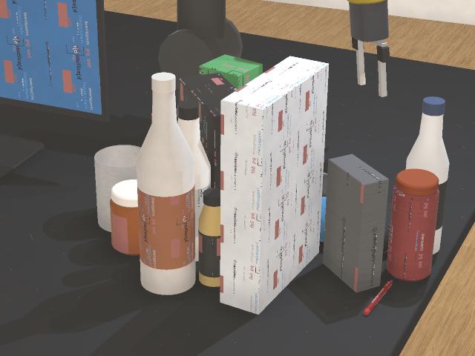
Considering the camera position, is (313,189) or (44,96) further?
(44,96)

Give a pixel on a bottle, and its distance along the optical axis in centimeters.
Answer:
(210, 239), 137.1 centimeters

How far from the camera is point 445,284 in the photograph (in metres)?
2.66

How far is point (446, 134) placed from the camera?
1.88 m

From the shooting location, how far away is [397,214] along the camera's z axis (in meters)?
1.38

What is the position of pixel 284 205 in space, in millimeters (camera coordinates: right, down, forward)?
(62, 35, 1336)

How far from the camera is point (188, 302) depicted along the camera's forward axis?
1369 millimetres

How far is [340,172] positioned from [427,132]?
0.479 ft

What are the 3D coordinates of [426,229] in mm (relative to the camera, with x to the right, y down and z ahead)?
(256, 70, 1381)

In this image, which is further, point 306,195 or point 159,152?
point 306,195

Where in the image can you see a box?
(355,222)

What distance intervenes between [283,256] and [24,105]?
0.56 metres

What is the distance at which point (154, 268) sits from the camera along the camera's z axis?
4.492 feet

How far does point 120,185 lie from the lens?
1468mm

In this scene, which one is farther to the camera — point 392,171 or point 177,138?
point 392,171

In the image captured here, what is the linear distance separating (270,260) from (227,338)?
118 mm

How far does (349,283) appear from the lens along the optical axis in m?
1.40

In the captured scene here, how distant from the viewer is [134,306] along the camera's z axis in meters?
1.36

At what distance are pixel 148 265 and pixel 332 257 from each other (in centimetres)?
26.0
